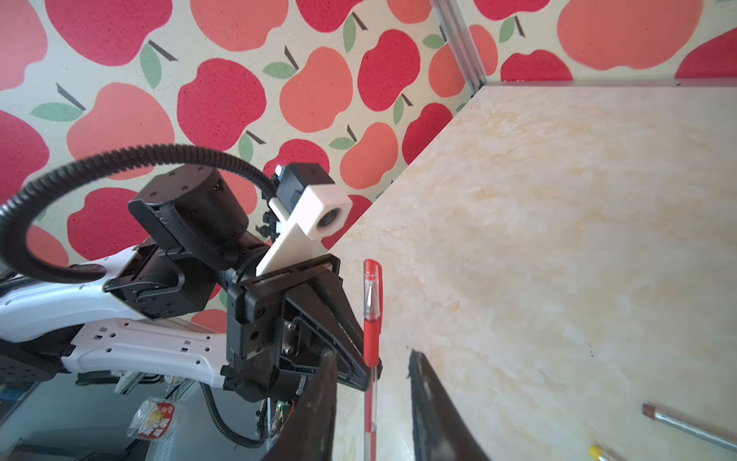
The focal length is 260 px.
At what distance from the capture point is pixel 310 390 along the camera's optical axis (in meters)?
0.073

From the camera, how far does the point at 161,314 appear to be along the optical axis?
25.3cm

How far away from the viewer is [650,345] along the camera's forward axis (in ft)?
0.809

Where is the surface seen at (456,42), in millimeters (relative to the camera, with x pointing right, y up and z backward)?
(218, 429, -669)

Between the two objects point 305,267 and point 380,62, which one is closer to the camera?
point 305,267

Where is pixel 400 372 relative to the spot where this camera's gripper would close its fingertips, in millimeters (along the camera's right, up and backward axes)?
(44, -163, -289)

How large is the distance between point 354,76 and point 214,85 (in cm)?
30.2

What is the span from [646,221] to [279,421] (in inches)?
23.51

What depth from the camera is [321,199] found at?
169 millimetres

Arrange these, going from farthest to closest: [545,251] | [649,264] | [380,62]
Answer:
[380,62]
[545,251]
[649,264]

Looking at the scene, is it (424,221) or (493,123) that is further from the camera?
(493,123)

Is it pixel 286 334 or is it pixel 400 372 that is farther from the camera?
pixel 400 372

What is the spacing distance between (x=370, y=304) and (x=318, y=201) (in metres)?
0.069

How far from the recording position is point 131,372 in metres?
0.372

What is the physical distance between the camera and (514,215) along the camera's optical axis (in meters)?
0.415

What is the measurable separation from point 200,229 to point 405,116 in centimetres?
61.7

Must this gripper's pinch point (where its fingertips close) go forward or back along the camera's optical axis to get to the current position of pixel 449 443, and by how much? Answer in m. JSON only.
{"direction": "back", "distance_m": 0.037}

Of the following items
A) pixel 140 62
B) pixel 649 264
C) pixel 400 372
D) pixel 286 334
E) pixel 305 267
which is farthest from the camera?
pixel 140 62

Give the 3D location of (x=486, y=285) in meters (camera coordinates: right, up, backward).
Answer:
(0.168, -0.091, -0.378)

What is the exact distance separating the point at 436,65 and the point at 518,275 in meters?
0.567

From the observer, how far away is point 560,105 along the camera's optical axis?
1.588ft

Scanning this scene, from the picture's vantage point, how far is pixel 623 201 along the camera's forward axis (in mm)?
328

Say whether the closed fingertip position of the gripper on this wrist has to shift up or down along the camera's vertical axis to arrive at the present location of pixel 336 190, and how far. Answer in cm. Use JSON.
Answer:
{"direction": "up", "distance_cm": 7.0}

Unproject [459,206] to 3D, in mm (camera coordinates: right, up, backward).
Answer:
(169, 24, -500)

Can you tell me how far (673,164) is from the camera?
318 millimetres

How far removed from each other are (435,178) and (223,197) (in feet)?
1.536

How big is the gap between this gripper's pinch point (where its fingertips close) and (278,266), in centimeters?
13.7
